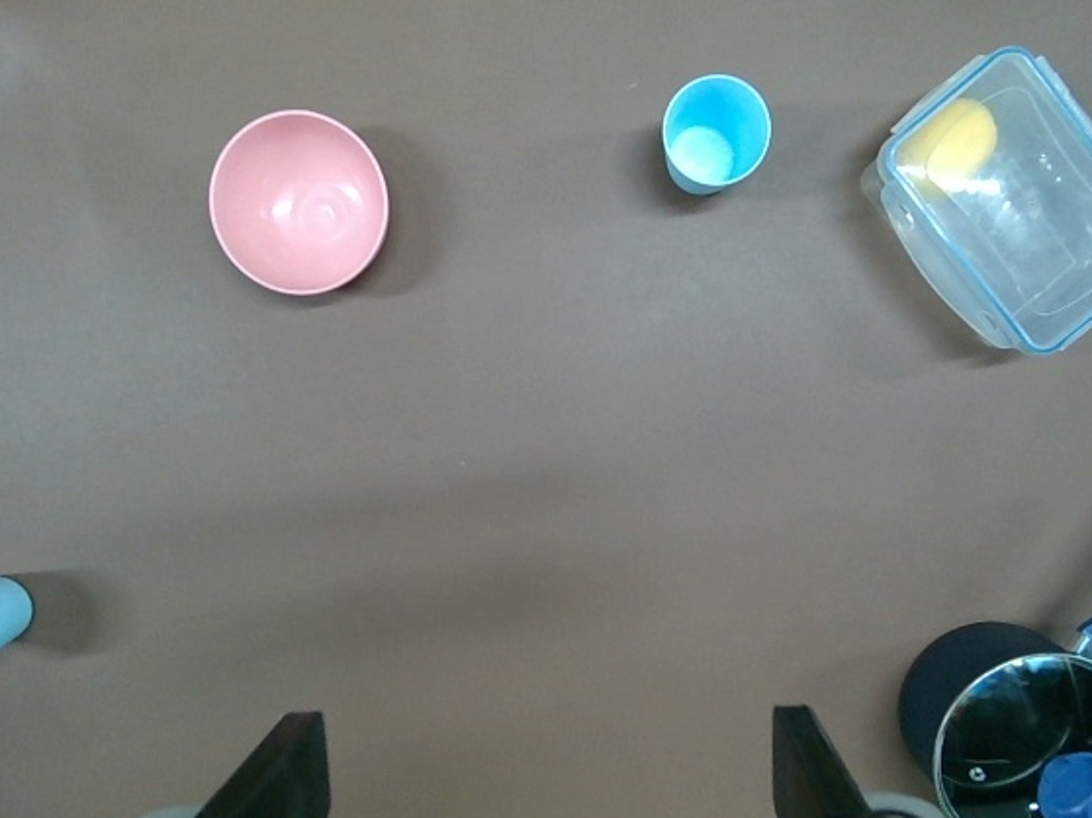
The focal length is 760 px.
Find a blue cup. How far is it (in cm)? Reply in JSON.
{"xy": [717, 134], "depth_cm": 59.7}
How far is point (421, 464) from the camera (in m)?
0.638
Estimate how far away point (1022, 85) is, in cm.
54.1
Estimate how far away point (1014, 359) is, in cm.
62.9
